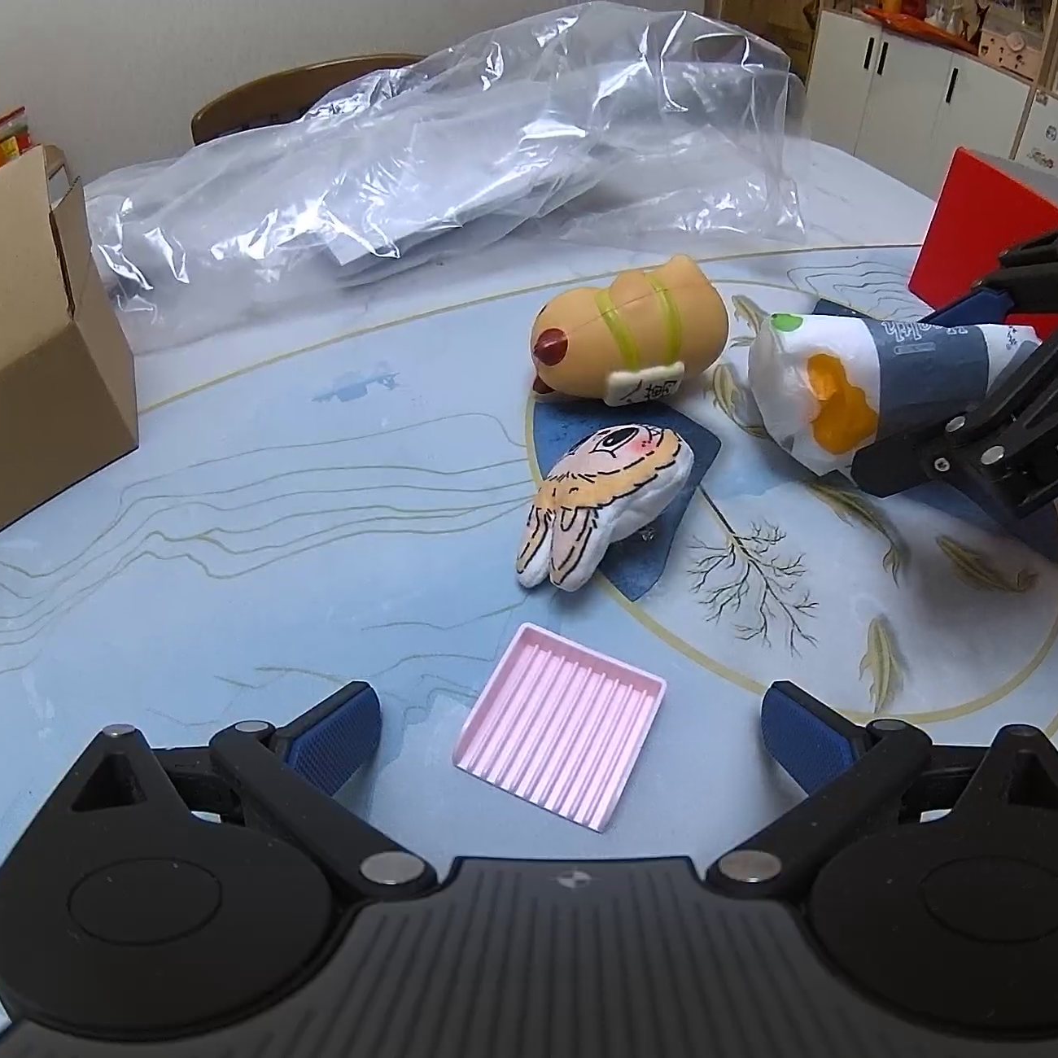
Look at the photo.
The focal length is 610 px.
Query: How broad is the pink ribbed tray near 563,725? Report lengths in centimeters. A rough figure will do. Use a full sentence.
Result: Edge to edge, the pink ribbed tray near 563,725 spans 4 cm.
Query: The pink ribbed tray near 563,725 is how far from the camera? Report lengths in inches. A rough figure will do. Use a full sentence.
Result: The distance between the lens and the pink ribbed tray near 563,725 is 6 in.
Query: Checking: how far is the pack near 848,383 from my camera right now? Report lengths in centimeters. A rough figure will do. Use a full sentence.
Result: From the lens, the pack near 848,383 is about 18 cm away.
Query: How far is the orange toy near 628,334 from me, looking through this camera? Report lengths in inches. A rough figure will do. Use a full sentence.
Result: The depth of the orange toy near 628,334 is 8 in.
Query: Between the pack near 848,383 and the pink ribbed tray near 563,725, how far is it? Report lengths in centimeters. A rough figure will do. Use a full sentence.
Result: From the pink ribbed tray near 563,725 to the pack near 848,383 it is 14 cm.
